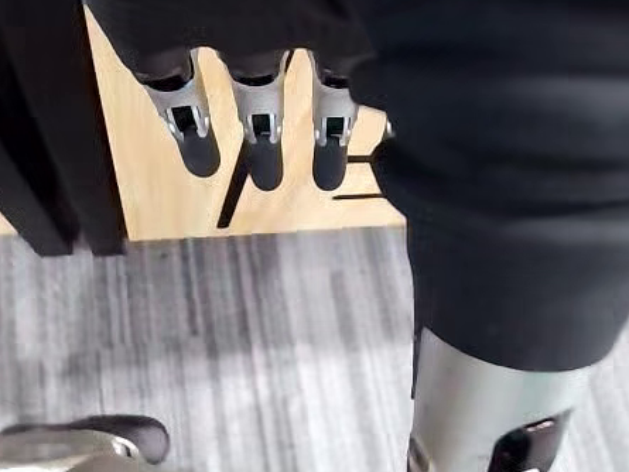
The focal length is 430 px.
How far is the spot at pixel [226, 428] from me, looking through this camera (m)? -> 0.60 m
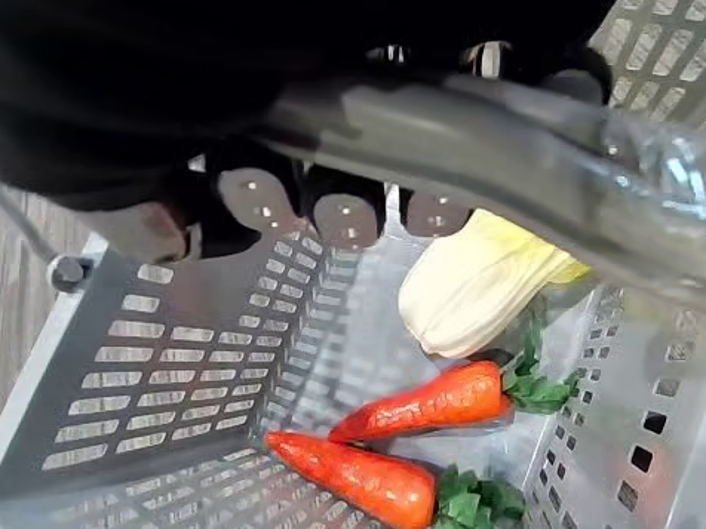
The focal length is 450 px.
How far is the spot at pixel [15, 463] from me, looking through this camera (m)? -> 0.20 m
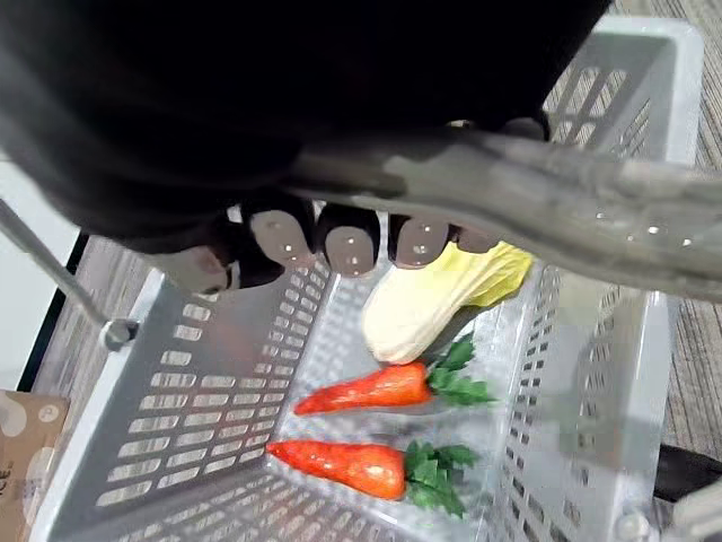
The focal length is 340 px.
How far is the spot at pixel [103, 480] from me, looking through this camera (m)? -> 0.18 m
